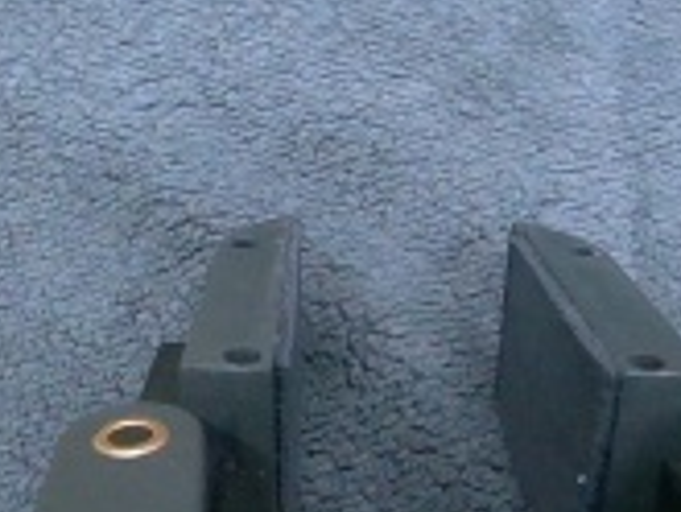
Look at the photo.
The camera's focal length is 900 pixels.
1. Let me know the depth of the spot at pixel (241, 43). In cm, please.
Maybe 15.5 centimetres.
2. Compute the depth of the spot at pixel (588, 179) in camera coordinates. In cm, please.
About 13.9 centimetres.
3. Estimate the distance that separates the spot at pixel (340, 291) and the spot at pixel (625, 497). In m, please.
That's roughly 0.054 metres.
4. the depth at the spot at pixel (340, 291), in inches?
Roughly 4.8 inches from the viewpoint.
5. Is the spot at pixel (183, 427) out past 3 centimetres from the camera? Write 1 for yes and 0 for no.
1
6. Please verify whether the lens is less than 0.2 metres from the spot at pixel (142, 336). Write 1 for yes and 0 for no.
1
